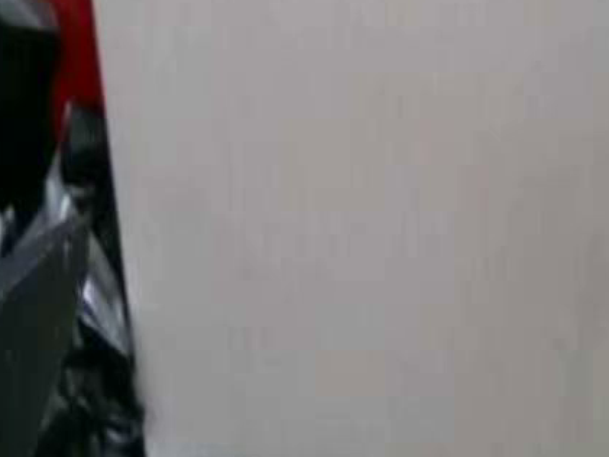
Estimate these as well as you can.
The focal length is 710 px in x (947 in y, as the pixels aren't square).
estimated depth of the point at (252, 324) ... 527 mm
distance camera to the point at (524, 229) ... 426 mm
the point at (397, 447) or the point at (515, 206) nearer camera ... the point at (515, 206)
